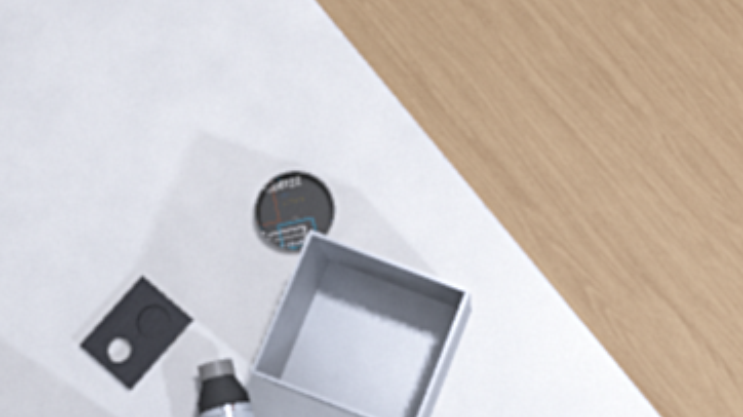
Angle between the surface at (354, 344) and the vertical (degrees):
90
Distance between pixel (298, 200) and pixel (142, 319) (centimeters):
17
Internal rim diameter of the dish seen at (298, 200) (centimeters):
7
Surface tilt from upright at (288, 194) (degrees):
90
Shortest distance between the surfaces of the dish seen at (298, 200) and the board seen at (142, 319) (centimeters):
9
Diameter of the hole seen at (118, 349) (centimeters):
2
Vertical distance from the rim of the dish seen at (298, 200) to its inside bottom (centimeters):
1
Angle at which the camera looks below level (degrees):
74
